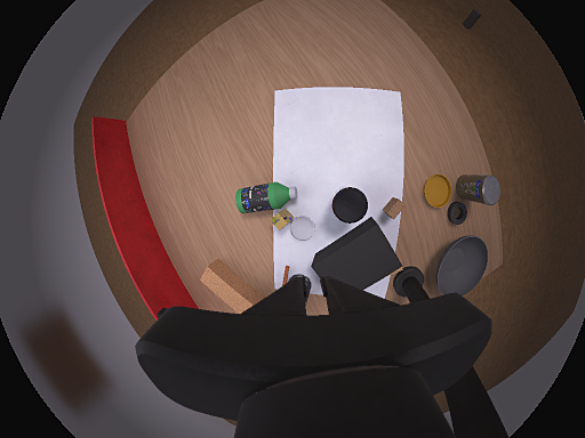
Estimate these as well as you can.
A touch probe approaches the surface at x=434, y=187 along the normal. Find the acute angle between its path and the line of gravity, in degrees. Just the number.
1
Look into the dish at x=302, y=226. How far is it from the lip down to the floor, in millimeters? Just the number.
8
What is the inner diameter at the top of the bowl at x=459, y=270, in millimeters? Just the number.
174
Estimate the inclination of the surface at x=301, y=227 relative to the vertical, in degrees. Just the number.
90
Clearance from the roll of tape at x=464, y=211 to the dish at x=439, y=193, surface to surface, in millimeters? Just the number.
18
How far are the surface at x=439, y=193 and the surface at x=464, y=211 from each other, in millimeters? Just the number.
92
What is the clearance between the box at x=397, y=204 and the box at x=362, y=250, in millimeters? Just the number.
32
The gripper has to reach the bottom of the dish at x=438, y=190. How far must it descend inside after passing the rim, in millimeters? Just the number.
11
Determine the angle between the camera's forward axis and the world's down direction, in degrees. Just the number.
18
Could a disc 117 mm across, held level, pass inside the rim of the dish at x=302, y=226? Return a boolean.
false
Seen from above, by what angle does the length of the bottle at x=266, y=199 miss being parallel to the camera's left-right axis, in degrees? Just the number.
9
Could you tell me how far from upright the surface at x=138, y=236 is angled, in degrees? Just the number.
0
